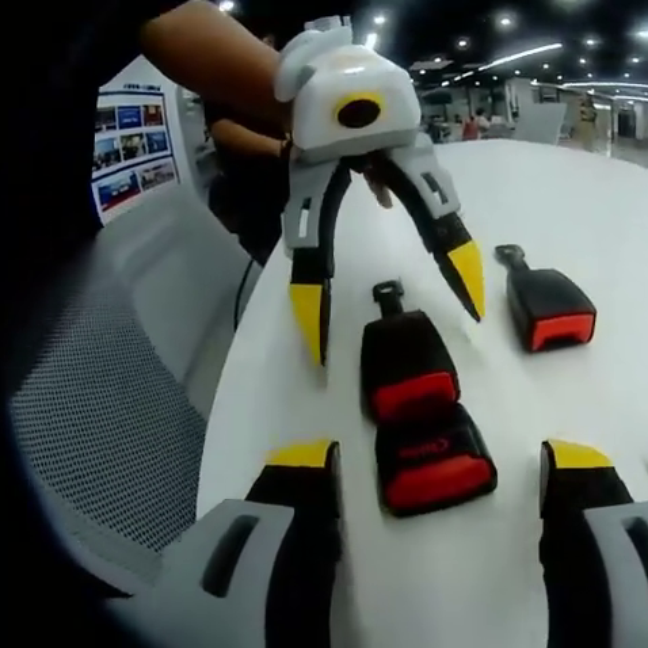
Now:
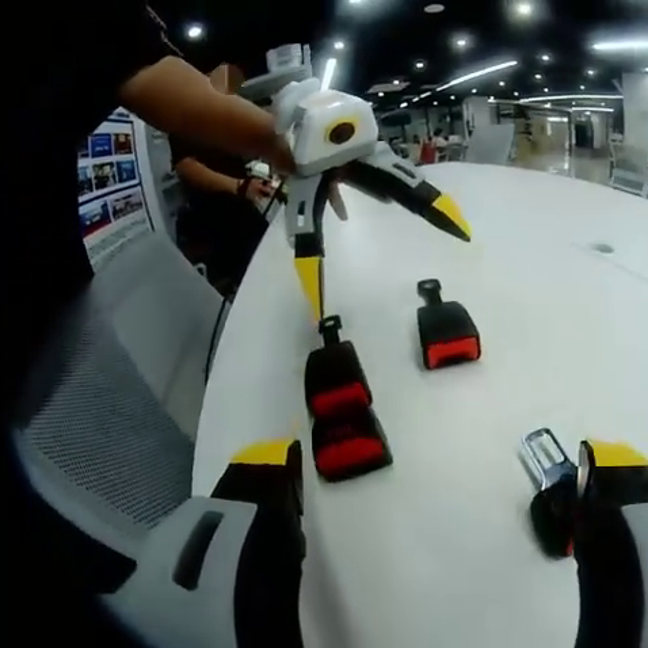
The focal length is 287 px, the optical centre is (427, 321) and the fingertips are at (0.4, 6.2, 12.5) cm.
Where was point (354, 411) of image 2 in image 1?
[439, 413]
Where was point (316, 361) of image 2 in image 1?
[375, 337]
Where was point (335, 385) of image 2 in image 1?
[408, 374]
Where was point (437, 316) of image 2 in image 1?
[540, 285]
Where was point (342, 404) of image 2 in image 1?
[419, 401]
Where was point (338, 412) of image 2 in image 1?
[414, 413]
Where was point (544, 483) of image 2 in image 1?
out of view
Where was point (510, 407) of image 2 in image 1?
[633, 403]
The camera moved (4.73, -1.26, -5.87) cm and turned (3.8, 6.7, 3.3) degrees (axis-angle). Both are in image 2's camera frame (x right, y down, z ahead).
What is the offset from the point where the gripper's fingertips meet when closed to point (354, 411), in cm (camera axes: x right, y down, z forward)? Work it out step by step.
In image 1: (439, 413)
Lens distortion: too large to triangulate
Depth ≈ 19.3 cm
Right of the camera ≈ -5.2 cm
Down from the camera ≈ 6.4 cm
From the fingertips = (right, down, depth) - fingertips = (-5.2, 6.4, 19.3) - (0.4, 6.2, 12.5) = (-5.6, 0.2, 6.8) cm
Would the fingertips close on that exact spot? no
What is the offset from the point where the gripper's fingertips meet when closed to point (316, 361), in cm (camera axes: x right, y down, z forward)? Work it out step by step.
In image 1: (375, 337)
Lens distortion: too large to triangulate
Depth ≈ 23.0 cm
Right of the camera ≈ -9.4 cm
Down from the camera ≈ 3.4 cm
From the fingertips = (right, down, depth) - fingertips = (-9.4, 3.4, 23.0) - (0.4, 6.2, 12.5) = (-9.8, -2.8, 10.5) cm
Would the fingertips close on that exact spot? no
